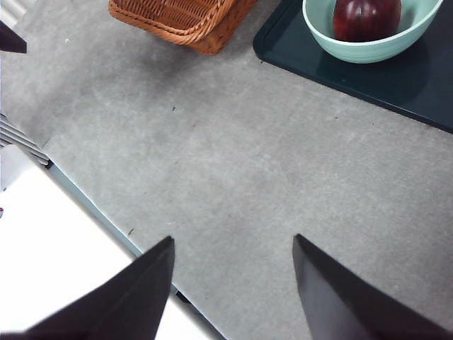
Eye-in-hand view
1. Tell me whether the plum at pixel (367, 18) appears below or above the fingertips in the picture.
The plum at pixel (367, 18) appears above the fingertips in the picture.
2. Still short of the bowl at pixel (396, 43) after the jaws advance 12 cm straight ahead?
Yes
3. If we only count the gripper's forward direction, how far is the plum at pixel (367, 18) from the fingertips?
Around 214 mm to go.
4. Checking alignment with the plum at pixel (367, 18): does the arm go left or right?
From what I can see, right.
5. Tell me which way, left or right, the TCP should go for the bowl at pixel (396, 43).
Going by the photo, right.
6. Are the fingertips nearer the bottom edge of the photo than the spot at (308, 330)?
No.
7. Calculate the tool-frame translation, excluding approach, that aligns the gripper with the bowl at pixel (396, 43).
Go 139 mm right and 73 mm up.
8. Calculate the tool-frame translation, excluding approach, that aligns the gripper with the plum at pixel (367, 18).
Move 121 mm right and 94 mm up.
